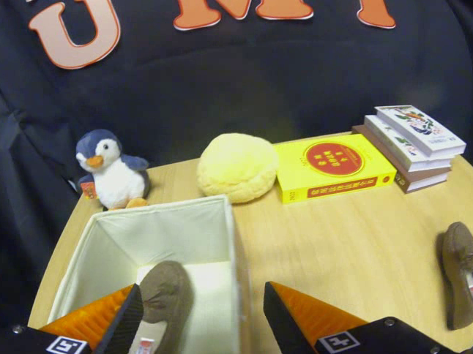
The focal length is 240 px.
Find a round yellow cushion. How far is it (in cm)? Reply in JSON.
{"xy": [236, 171], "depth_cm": 42.2}
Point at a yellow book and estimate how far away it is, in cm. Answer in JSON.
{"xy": [330, 165], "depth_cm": 45.8}
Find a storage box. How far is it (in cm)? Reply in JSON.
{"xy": [181, 231], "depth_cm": 32.3}
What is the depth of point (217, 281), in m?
0.343
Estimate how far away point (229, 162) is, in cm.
42.5
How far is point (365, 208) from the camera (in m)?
0.394
